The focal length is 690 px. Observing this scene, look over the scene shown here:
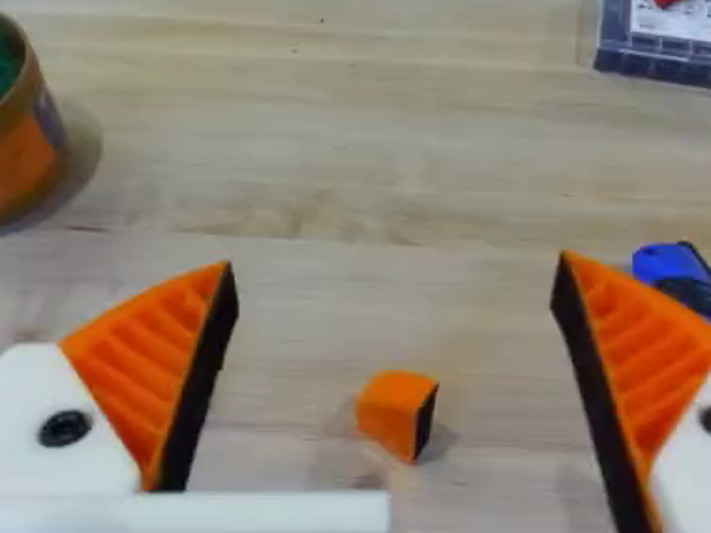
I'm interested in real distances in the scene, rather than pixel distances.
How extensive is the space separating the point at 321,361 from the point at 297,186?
141 millimetres

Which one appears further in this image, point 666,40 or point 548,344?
point 666,40

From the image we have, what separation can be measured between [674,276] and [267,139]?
308 millimetres

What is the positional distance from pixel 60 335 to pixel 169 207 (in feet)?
0.37

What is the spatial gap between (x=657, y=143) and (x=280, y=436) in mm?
356

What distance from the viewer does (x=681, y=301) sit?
411mm

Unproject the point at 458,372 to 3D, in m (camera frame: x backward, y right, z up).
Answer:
(-0.429, 0.065, -0.066)

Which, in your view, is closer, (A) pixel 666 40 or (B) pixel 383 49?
(A) pixel 666 40

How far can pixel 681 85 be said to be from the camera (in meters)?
0.55

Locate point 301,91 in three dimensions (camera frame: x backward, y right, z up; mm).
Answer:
(-560, -44, 145)

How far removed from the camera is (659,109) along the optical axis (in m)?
0.54

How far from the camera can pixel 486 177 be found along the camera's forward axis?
508 millimetres

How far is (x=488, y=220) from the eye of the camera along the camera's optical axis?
0.49 meters

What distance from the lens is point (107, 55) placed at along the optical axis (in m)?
0.59

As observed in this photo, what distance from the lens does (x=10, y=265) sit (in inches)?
18.89

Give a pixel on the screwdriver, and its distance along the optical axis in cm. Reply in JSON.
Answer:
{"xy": [693, 286], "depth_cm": 41.3}

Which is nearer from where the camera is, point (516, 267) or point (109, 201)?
point (516, 267)

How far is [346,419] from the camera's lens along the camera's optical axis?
416mm
